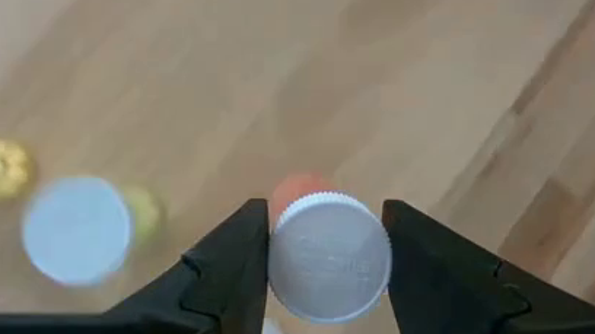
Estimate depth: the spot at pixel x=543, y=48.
20 cm
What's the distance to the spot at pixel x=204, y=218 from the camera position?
18 cm
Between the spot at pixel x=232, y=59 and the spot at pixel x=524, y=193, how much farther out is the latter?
16 cm
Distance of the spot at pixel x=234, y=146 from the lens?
19 cm
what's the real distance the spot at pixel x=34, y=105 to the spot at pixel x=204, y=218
8 cm
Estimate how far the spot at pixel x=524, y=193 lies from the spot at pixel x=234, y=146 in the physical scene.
26 cm
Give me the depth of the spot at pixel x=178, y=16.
19 cm
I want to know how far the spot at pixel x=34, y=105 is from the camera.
18 cm
